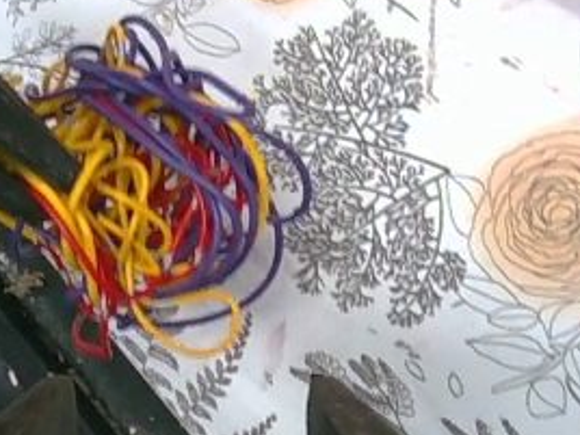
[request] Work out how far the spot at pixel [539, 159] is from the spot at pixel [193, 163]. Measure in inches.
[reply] 3.4in
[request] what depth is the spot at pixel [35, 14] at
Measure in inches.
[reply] 11.1in
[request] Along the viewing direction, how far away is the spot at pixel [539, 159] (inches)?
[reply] 8.2in
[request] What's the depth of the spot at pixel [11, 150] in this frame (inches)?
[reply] 5.7in
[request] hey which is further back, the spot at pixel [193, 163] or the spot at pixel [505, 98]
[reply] the spot at pixel [505, 98]
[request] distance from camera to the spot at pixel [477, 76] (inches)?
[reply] 8.5in
